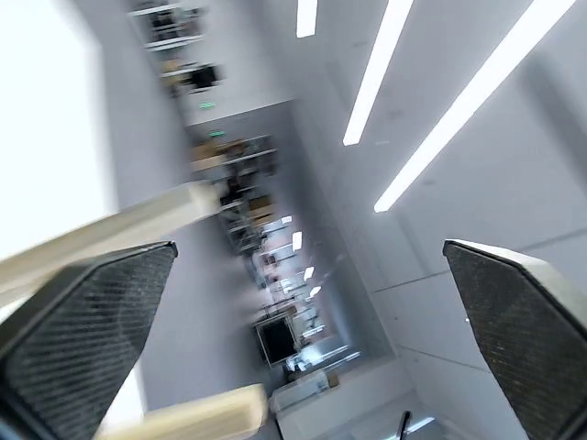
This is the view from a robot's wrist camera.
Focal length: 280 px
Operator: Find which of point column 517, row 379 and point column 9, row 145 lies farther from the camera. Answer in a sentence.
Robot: Point column 9, row 145 is the farther one.
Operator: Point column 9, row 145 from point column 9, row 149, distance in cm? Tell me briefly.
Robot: Straight line: 0.7 centimetres.
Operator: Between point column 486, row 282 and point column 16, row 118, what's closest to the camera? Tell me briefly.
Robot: Should be point column 486, row 282.
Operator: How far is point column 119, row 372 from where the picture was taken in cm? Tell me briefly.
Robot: About 7.0 centimetres from the camera.
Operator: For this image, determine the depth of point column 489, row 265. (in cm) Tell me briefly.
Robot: Close to 7.4 centimetres.
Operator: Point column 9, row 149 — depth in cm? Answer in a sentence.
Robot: I'd say 36.0 centimetres.
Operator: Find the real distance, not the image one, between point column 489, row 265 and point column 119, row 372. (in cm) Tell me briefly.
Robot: About 9.9 centimetres apart.
